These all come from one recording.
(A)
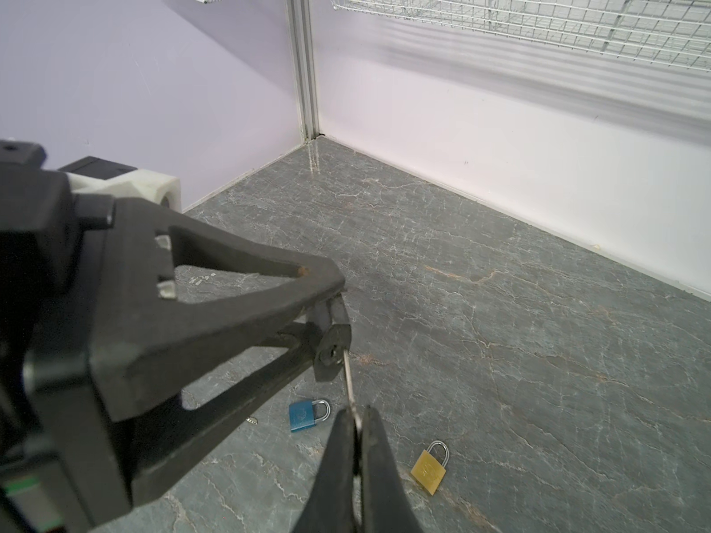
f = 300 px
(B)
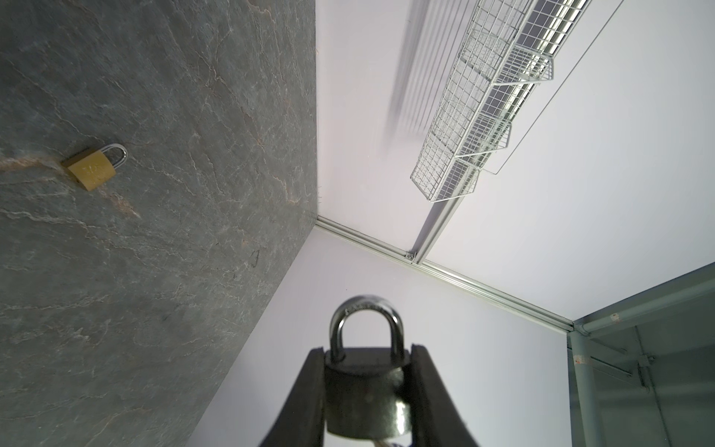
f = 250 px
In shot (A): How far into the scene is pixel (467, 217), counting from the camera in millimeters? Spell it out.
Five hundred twenty-seven millimetres.
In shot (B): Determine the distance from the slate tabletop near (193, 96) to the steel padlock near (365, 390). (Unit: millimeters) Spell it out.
Three hundred twenty-three millimetres.
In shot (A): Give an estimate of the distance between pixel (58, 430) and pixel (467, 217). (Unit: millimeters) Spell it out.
Five hundred forty-four millimetres.
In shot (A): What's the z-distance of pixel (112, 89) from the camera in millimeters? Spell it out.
Four hundred twenty-seven millimetres.
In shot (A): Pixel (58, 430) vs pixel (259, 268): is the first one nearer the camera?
Yes.
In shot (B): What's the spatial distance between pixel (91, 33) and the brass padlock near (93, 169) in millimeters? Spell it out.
Ninety-three millimetres.
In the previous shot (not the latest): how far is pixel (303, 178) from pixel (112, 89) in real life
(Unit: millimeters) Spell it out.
Three hundred sixteen millimetres.
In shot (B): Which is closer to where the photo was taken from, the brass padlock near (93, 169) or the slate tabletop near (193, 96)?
The brass padlock.
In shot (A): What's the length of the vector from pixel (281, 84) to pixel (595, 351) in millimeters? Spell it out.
Seven hundred eleven millimetres.
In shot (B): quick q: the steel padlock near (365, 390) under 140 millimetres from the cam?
Yes.
